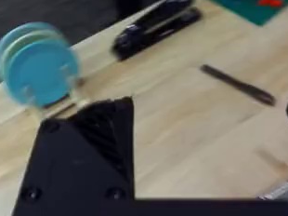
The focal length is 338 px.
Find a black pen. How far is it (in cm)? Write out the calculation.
Pixel: (239, 84)
Edge pixels: (200, 65), (275, 103)
Apparent size = sqrt((275 - 200)**2 + (103 - 65)**2) = 84 px
True size ~ 13.0 cm
Distance = focal length * true size / apparent size = 338 * 13.0 / 84 = 52.3 cm
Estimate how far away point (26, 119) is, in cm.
55.6
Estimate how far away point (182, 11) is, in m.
0.622
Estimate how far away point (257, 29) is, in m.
0.614
